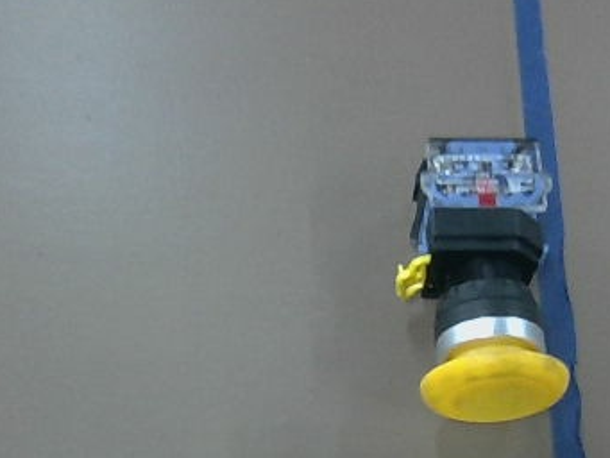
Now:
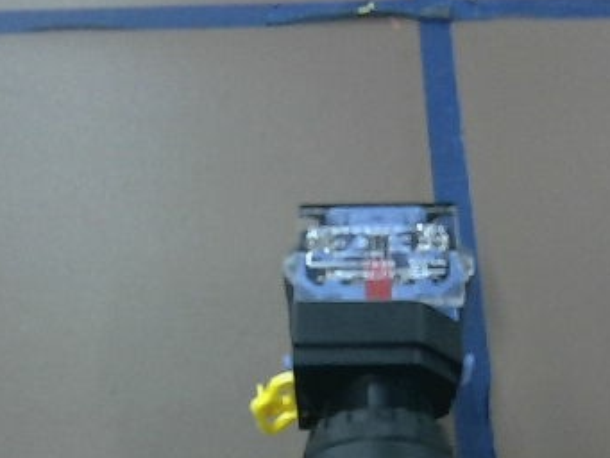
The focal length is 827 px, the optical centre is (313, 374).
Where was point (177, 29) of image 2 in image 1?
out of view
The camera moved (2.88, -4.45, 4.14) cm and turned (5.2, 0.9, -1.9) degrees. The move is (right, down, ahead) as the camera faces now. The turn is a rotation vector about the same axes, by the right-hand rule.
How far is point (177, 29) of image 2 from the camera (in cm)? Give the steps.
Same point in image 1: out of view, so can't triangulate
Estimated depth ~ 27.3 cm
